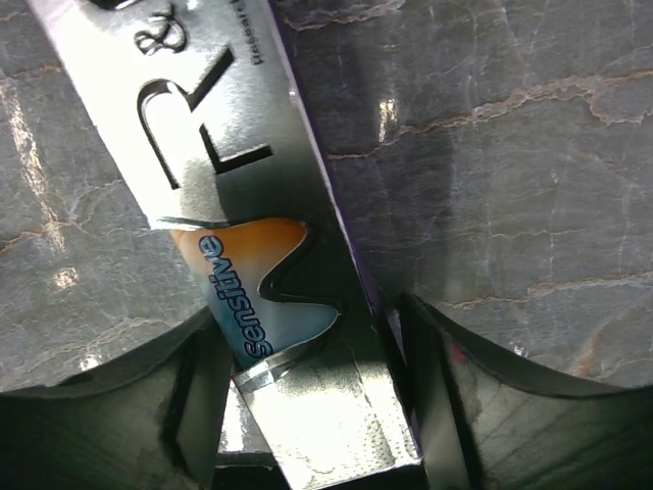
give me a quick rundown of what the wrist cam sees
A long, shiny silver carton with dark lettering and an orange-to-blue patch lies at an angle between two dark gripper fingers. Behind it is a grey stone-look surface with pale and brownish veins, and some bright light reflections.
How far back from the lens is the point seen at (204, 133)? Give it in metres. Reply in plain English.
Depth: 0.092 m.
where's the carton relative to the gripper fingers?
Its lower end is between the two dark fingers at the bottom of the view.
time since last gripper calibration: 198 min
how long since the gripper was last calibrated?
It was last calibrated 198 min ago.
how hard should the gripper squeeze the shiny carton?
Use a light grip, since it looks like thin card that could crush or crease.
